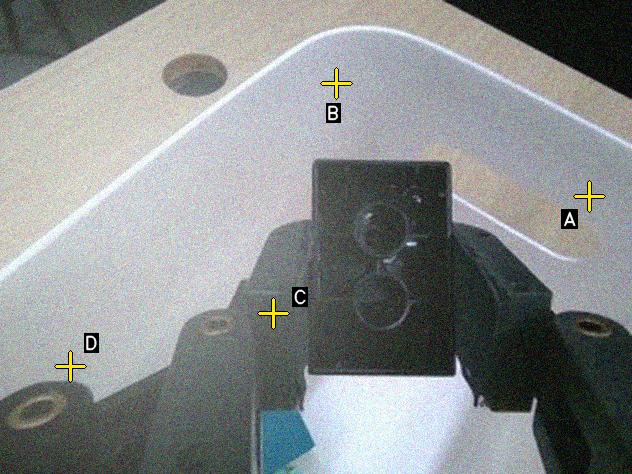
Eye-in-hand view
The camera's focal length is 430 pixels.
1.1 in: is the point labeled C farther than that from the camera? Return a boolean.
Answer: true
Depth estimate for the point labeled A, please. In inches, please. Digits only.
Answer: 6.1
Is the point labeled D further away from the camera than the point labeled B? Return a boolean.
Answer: false
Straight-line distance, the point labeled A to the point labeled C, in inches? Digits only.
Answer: 5.6
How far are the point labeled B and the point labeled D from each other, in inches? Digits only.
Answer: 5.2
